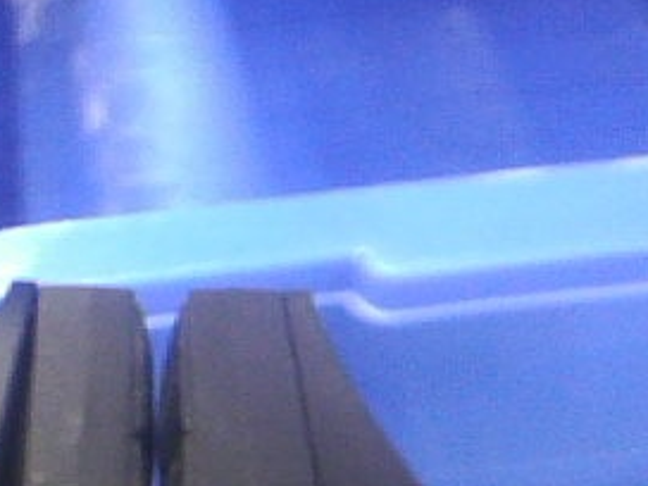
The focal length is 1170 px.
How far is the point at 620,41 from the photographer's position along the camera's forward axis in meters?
0.548

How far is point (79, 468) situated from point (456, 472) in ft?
0.808

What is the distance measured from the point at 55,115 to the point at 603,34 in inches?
9.75

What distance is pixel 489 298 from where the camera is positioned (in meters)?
0.253

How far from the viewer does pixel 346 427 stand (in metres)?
0.097

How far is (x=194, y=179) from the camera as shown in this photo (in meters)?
0.473

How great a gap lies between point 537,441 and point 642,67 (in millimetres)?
260

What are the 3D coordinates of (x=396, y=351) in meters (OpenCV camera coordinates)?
(0.015, 0.023, 0.267)

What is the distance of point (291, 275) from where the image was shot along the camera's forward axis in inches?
9.43

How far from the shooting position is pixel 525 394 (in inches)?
11.82

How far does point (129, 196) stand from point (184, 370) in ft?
1.205

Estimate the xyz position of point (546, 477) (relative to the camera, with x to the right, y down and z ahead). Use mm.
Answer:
(59, 62, 347)

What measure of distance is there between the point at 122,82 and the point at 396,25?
0.431 ft

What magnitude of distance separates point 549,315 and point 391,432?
5.1 centimetres

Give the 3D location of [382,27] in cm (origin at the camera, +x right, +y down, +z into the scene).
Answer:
(2.7, -9.9, 54.6)

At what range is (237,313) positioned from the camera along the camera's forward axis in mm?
115

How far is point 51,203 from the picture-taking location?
1.501 feet

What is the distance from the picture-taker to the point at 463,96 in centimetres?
51.9
